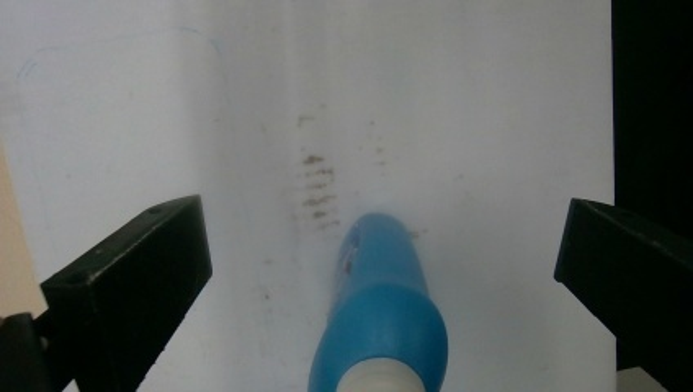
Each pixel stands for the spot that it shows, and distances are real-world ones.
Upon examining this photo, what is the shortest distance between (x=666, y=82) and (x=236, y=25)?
33.6 cm

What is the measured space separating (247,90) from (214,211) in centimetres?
10.5

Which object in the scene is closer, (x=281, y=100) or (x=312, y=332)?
(x=281, y=100)

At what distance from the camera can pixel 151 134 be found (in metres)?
0.296

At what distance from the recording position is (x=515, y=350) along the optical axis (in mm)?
303

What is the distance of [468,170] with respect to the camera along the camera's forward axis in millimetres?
285

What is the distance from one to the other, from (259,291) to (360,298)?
0.618 ft

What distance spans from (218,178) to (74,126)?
0.131 m

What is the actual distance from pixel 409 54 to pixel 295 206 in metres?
0.152

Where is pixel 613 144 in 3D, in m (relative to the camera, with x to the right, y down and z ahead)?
(0.210, -0.041, 0.277)

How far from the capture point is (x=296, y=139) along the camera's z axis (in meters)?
0.290

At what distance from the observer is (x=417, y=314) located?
0.449 feet

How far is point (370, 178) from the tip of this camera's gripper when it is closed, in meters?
0.179

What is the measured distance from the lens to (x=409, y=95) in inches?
11.05

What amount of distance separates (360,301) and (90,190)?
0.284m

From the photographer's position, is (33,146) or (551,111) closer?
(551,111)

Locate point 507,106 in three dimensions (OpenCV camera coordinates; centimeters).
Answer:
(12.6, -7.0, 27.7)

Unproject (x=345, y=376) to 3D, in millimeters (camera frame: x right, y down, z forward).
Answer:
(0, 63, 123)

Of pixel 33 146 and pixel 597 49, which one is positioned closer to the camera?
pixel 597 49

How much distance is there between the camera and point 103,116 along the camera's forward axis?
0.296 meters

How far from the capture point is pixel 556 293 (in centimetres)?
29.5

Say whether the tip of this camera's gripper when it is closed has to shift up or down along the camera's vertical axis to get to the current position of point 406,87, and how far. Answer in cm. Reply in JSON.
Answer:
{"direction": "up", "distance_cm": 9.4}

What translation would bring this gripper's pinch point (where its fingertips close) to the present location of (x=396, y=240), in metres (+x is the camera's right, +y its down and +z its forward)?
(0.023, 0.022, 0.120)

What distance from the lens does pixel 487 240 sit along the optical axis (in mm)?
292

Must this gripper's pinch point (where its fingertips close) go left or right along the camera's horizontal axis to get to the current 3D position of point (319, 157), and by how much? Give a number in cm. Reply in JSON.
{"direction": "left", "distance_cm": 3.2}
